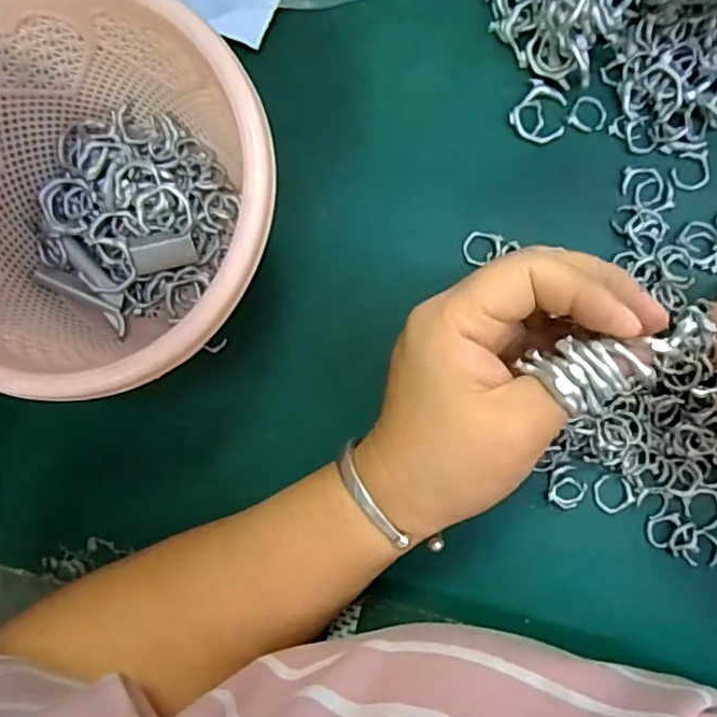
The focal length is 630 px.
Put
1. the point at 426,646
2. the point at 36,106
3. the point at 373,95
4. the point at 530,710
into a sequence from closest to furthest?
the point at 530,710 < the point at 426,646 < the point at 36,106 < the point at 373,95

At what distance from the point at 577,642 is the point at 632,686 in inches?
3.08

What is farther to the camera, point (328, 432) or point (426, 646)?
point (328, 432)

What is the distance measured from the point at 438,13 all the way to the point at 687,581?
0.291m

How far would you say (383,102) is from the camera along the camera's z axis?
1.008 ft

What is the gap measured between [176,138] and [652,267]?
228mm

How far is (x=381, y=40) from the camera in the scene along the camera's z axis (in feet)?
1.016

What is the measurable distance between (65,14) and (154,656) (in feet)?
0.798

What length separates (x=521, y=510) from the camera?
289 mm

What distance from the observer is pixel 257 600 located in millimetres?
235

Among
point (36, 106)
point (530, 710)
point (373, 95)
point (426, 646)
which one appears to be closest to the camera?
point (530, 710)

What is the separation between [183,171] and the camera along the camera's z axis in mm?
299

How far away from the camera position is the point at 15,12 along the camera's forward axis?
9.45 inches

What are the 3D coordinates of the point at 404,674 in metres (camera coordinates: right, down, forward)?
(0.015, 0.103, 0.200)

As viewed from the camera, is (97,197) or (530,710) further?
(97,197)

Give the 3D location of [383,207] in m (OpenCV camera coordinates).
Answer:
(0.013, -0.073, 0.306)

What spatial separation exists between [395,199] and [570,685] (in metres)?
0.218

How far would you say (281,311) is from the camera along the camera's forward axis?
0.306m

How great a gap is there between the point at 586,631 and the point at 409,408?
0.522ft

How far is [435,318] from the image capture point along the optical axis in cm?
21.0

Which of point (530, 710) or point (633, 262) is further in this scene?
point (633, 262)

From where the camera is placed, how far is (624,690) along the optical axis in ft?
0.681

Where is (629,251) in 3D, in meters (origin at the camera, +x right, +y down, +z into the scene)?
(0.126, -0.049, 0.289)
